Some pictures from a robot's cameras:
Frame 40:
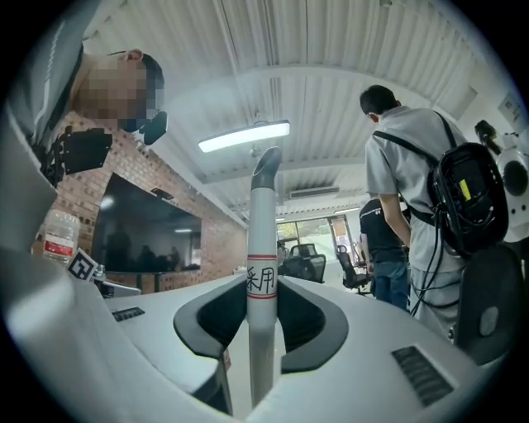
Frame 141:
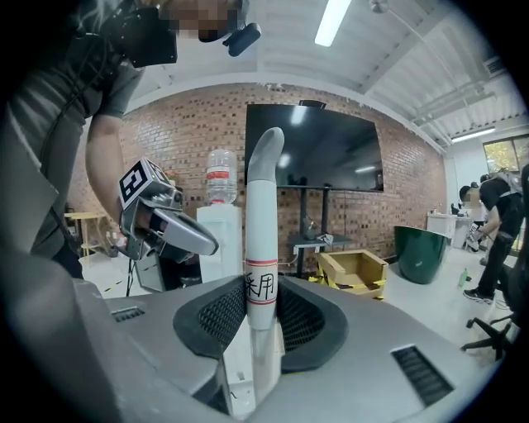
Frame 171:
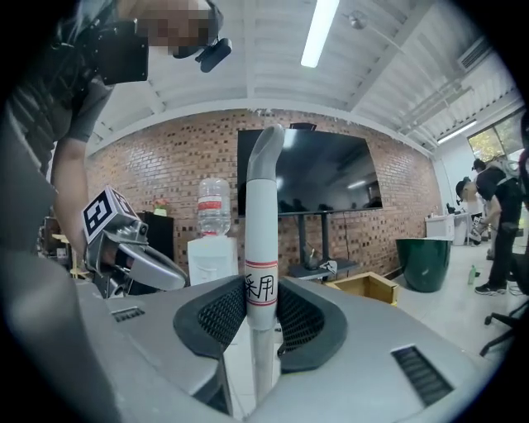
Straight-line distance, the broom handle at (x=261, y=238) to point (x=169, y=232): 1.48 m.
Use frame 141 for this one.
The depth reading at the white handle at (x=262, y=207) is 0.09 m.
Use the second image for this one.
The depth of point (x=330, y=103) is 1.32 m.
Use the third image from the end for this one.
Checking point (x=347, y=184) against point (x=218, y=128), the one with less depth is point (x=218, y=128).
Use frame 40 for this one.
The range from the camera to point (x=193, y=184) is 2.35 m.
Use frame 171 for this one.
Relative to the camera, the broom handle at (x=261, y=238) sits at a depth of 0.09 m.
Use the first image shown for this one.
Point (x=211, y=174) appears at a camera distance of 2.86 m.
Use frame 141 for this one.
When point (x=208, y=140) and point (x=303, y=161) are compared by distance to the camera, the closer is point (x=303, y=161).
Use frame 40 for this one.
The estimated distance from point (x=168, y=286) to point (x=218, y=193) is 2.84 m.
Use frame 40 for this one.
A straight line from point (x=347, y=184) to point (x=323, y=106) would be 3.05 m long.
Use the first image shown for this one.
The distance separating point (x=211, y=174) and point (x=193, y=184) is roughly 0.63 m.
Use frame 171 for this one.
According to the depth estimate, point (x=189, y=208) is 1.26 m from the camera.
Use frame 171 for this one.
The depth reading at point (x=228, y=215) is 1.01 m.
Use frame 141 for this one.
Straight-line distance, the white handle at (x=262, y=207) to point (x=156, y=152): 2.02 m.
